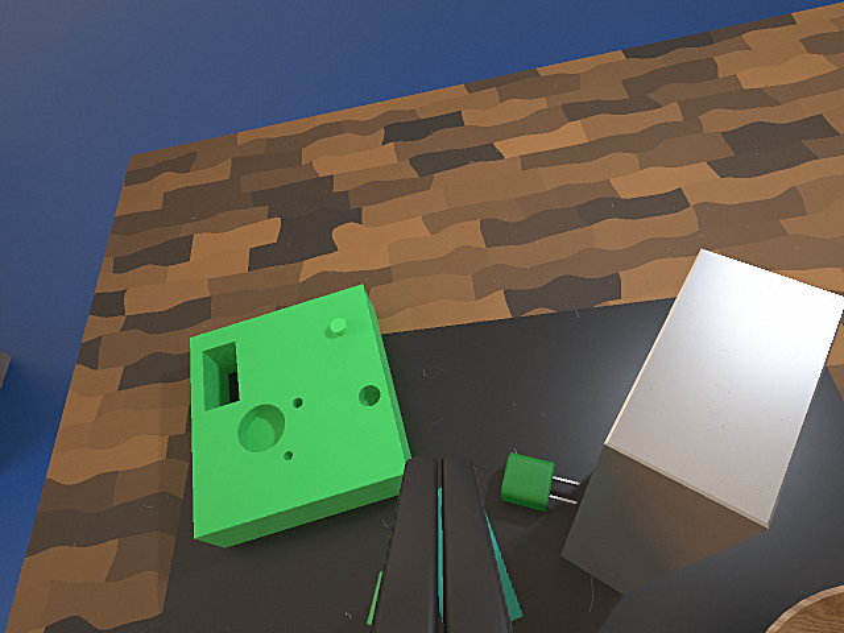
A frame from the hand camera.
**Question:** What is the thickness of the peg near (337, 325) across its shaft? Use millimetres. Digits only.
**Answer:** 13

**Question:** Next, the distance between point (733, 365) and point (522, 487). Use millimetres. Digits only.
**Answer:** 227

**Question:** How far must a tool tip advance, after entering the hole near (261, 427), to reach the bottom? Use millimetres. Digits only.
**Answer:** 14

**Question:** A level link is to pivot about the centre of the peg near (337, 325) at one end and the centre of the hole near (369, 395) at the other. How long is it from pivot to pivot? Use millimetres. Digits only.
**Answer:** 63

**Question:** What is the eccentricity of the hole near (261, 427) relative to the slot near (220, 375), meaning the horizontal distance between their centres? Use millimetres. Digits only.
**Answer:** 61

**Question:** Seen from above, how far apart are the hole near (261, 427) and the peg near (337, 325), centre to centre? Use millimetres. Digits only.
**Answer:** 94

